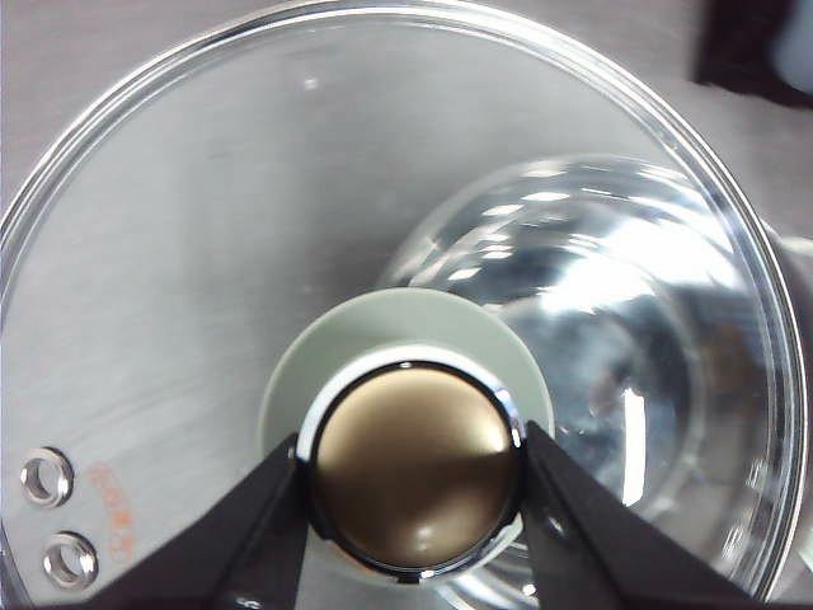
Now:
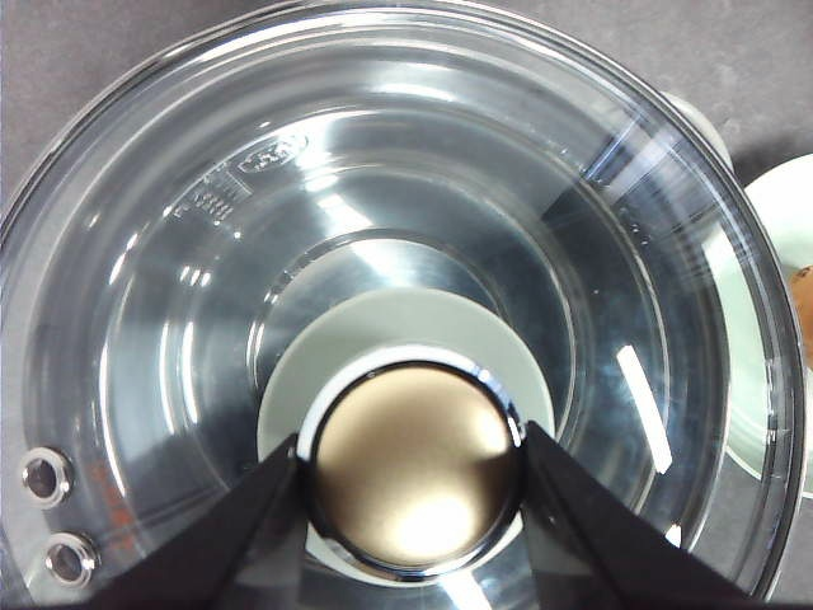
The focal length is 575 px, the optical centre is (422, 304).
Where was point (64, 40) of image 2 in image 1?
[375, 108]
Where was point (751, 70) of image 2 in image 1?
out of view
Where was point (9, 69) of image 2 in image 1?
[331, 115]
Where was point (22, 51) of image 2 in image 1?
[344, 106]
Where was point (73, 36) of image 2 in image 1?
[382, 107]
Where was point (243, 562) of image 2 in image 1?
on the gripper
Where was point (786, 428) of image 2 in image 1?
out of view
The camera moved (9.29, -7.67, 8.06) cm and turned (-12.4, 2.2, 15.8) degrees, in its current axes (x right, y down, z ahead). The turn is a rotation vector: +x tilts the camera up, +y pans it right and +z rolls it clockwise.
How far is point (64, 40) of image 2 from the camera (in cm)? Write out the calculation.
Same point in image 1: (375, 108)
Lens distortion: small
Corrected for the turn = (375, 108) rotated by (12.4, -2.2, -15.8) degrees = (271, -18)
Shift in x = 271 - 64 = 207 px
Pixels from centre = 271 - 422 = -151 px
Depth = (focal length × move right - pixels from centre × move ahead) / shift = (575 × 9.29 - (-151) × 8.06) / 207 = (5341.75 - (-1217.06)) / 207 = 6558.81 / 207 = 31.7 cm
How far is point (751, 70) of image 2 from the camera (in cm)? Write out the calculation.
Same point in image 1: out of view, so can't triangulate
Depth by eye ≈ 35.2 cm
